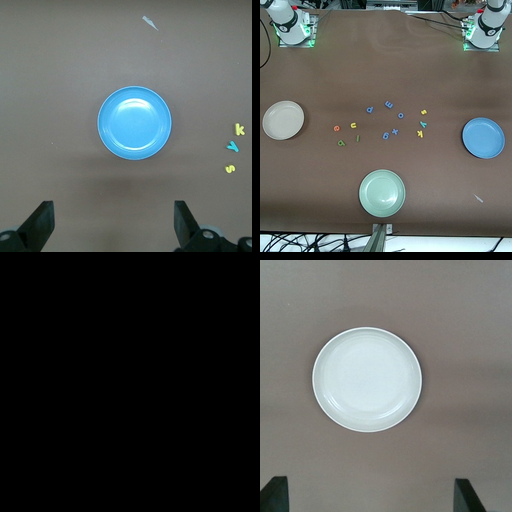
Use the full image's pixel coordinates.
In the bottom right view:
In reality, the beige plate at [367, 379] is 0.201 m wide.
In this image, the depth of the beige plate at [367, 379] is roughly 0.533 m.
